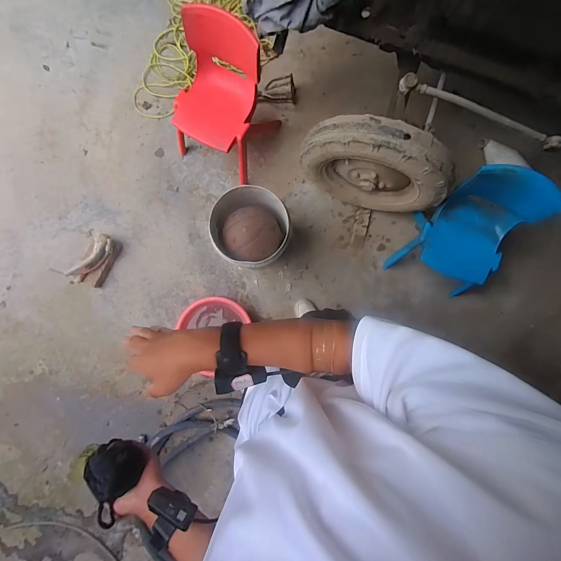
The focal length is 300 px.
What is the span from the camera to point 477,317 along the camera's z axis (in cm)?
158.7

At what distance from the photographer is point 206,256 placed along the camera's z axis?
57.08 inches

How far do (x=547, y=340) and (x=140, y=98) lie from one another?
2.283 metres

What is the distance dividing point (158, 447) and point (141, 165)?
1.337 meters

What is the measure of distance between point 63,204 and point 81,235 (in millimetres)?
201

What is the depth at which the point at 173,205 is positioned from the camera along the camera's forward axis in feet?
4.802

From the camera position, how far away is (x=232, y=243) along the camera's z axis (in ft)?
3.635

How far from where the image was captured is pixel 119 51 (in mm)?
1524

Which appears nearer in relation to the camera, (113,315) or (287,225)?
(287,225)

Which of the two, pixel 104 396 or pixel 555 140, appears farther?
pixel 104 396

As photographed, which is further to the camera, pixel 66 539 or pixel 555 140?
pixel 66 539

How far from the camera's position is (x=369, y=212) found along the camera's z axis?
1440 mm

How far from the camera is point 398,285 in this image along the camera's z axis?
1448 millimetres

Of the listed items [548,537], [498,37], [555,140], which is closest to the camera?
[548,537]

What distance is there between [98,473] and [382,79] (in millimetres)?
1818

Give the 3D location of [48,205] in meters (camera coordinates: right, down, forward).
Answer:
(-1.163, -0.377, 1.501)

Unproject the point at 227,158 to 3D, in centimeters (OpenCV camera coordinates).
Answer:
(-25.7, -59.2, 144.6)

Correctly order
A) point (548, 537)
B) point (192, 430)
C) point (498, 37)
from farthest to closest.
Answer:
1. point (192, 430)
2. point (498, 37)
3. point (548, 537)

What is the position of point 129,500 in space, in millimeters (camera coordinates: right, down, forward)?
(-250, 364, 495)

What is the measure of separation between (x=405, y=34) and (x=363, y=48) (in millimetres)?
628

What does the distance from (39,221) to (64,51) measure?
0.879m

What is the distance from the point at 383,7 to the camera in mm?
1041

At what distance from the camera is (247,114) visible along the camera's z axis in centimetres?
119.9
